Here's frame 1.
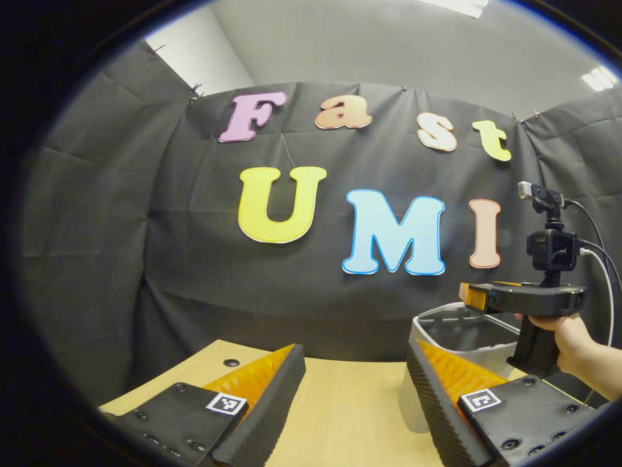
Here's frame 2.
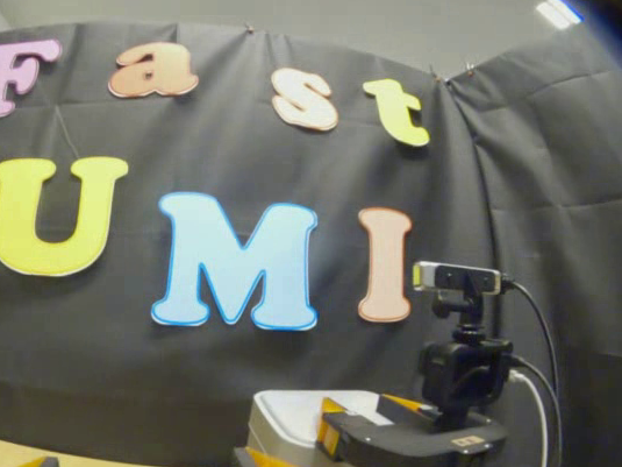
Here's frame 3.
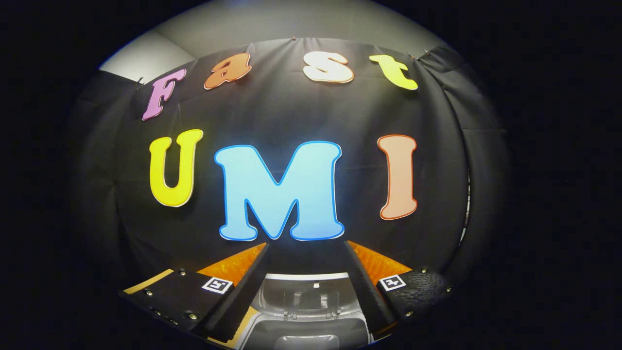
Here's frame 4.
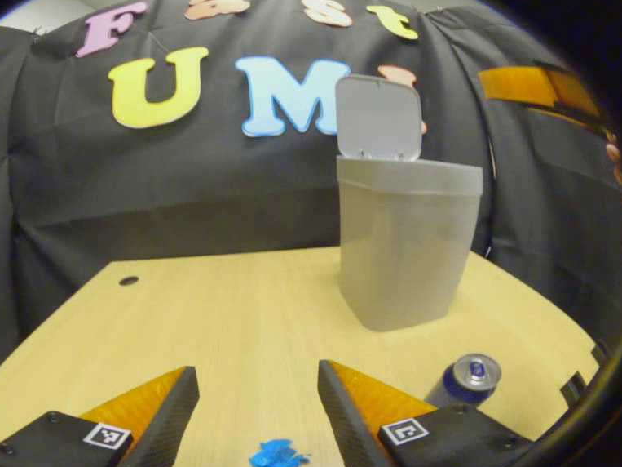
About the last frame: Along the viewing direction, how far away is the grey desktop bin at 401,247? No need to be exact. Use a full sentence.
The distance between the camera and the grey desktop bin at 401,247 comes out to 362 mm.
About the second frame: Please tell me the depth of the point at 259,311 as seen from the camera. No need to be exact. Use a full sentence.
The point at 259,311 is at a depth of 877 mm.
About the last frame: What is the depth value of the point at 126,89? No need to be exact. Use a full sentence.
The z-distance from the camera to the point at 126,89 is 591 mm.
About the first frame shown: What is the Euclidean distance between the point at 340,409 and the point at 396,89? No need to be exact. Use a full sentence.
The estimated distance from the point at 396,89 to the point at 340,409 is 1561 mm.
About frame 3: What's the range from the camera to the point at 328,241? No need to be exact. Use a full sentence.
The point at 328,241 sits 383 mm from the camera.
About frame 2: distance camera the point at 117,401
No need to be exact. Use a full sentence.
The camera is separated from the point at 117,401 by 686 mm.
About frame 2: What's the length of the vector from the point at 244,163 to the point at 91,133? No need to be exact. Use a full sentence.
Between the point at 244,163 and the point at 91,133, the distance is 423 mm.
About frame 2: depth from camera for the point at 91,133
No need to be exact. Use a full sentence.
The distance between the camera and the point at 91,133 comes out to 839 mm.
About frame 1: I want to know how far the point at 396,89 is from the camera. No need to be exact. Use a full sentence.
The distance between the lens and the point at 396,89 is 931 mm.
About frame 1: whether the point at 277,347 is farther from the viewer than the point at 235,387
yep
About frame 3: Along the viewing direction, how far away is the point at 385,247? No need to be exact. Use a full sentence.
From the lens, the point at 385,247 is about 404 mm away.
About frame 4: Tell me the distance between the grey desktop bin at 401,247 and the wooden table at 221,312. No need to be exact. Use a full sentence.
Going straight from the grey desktop bin at 401,247 to the wooden table at 221,312 covers 338 mm.
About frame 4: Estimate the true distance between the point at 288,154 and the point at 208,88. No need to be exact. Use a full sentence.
distance from the point at 288,154 to the point at 208,88 is roughly 368 mm
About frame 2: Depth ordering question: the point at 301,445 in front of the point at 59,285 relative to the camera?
yep
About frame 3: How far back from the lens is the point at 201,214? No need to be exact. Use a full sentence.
From where the picture was taken, the point at 201,214 is about 369 mm away.
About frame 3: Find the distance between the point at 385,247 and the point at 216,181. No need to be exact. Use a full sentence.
The actual distance between the point at 385,247 and the point at 216,181 is close to 553 mm.
